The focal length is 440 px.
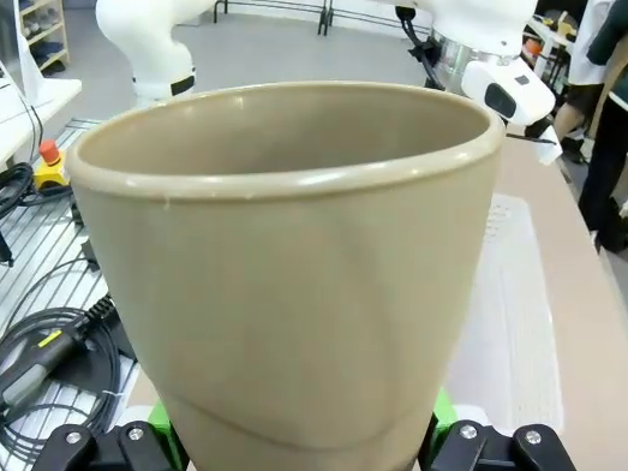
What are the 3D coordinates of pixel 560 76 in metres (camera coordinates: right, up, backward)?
(1.559, 1.010, -2.335)

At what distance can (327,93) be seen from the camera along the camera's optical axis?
0.12m

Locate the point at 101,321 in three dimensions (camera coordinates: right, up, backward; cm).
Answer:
(-29.6, -11.9, -55.3)

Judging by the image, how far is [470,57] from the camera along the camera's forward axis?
33.2cm

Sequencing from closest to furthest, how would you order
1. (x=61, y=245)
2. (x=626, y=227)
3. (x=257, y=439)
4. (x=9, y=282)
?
(x=257, y=439), (x=9, y=282), (x=61, y=245), (x=626, y=227)

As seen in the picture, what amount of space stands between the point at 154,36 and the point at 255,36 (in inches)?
116.32

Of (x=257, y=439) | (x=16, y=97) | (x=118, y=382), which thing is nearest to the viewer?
(x=257, y=439)

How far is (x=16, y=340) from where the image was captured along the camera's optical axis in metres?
0.52

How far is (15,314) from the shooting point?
55.9cm

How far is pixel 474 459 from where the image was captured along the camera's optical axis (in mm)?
83

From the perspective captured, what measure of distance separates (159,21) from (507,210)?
57.5cm

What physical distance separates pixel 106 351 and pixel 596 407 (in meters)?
0.62

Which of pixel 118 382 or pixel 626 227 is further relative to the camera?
pixel 626 227

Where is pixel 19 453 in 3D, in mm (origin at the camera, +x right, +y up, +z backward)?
(-372, -276, -415)

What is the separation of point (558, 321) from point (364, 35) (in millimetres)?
3593

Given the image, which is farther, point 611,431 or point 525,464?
point 611,431

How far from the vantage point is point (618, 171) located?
1.62 meters

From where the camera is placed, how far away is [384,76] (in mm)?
2908

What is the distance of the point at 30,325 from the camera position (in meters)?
0.54

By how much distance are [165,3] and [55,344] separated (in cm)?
53.0

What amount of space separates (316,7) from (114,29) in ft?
11.31

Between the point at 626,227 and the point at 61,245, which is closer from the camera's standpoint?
the point at 61,245

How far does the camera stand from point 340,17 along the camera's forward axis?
3579 mm
